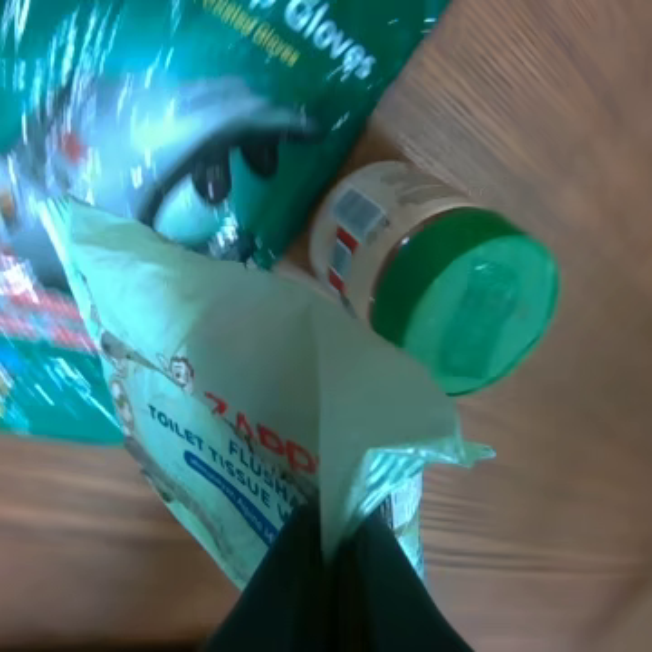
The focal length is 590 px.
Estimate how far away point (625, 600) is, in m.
0.708
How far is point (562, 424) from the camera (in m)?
0.426
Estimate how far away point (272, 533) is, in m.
0.097
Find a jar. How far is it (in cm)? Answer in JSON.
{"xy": [435, 270], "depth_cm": 18.8}
